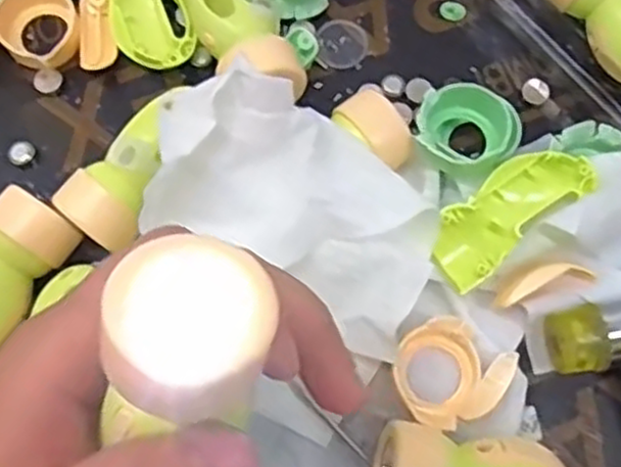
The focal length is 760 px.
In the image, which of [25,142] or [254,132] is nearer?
[254,132]

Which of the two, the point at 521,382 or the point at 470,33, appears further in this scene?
the point at 470,33

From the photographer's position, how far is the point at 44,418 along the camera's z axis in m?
0.16

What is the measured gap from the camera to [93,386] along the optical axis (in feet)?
0.54

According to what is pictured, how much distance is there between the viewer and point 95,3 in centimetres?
32.9

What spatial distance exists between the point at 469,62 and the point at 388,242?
11.2 cm

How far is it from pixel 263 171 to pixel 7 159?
0.390 ft

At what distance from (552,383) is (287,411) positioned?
0.10 m

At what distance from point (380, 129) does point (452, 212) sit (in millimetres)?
42

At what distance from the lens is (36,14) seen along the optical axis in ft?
1.10

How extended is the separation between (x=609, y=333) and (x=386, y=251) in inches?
3.41

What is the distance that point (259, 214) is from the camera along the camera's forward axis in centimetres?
26.6

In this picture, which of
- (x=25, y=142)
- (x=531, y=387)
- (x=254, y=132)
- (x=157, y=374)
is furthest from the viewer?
(x=25, y=142)

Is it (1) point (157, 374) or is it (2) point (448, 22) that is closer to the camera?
(1) point (157, 374)

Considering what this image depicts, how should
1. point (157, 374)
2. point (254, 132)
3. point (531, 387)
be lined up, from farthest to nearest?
point (531, 387) → point (254, 132) → point (157, 374)

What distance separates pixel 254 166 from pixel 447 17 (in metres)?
0.13

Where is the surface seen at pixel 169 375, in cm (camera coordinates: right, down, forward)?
(-2.4, 2.4, 13.1)

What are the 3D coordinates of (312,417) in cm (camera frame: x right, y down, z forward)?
(0.1, 6.8, 28.5)

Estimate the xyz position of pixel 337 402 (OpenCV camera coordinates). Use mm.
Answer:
(7, 40, 184)

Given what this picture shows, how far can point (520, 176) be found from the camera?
0.29 m

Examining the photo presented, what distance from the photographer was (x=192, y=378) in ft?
0.43

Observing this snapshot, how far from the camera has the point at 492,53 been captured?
32.8cm

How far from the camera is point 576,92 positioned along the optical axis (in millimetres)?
318
